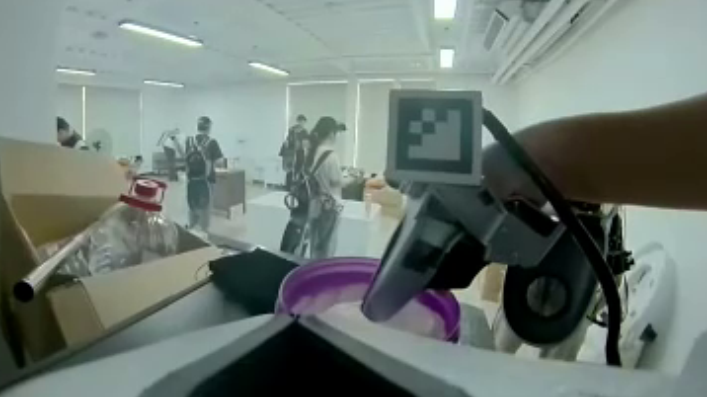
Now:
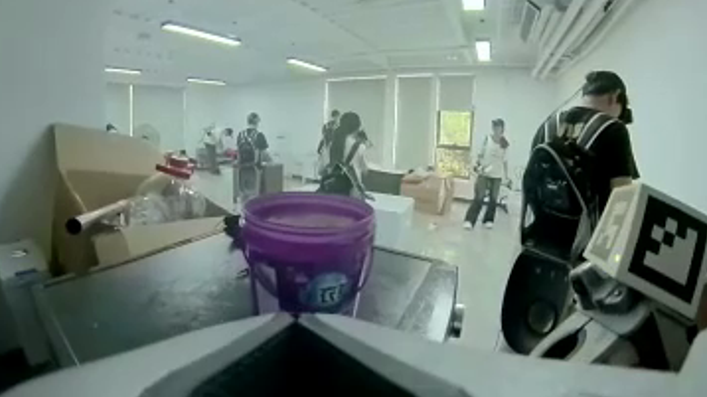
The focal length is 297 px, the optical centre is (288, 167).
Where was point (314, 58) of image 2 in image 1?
[277, 61]
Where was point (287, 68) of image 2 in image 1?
[248, 71]
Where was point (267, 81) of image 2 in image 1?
[227, 84]
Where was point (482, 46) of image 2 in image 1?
[446, 53]
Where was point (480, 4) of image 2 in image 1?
[451, 13]
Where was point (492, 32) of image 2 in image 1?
[457, 40]
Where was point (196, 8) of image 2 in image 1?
[156, 7]
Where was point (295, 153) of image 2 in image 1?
[255, 157]
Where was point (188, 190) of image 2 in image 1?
[158, 219]
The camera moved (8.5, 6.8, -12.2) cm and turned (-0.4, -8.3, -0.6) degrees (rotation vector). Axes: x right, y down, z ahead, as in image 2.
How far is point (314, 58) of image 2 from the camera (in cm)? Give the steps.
In image 1: (277, 61)
Lens distortion: small
Corrected for the turn = (277, 61) rotated by (0.4, 8.3, 0.6) degrees = (321, 58)
Disparity in x = 321 - 314 = 7 px, too small to triangulate
Depth by eye ≈ 438.6 cm
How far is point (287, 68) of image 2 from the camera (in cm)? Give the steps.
In image 1: (248, 71)
Lens distortion: small
Corrected for the turn = (248, 71) rotated by (0.4, 8.3, 0.6) degrees = (292, 69)
Disparity in x = 292 - 287 = 5 px, too small to triangulate
Depth by eye ≈ 456.2 cm
